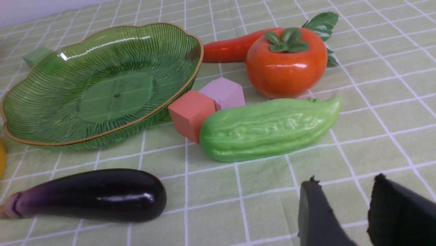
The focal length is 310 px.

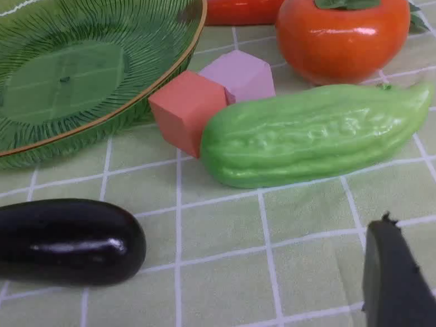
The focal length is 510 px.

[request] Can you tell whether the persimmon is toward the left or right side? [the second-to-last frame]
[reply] right
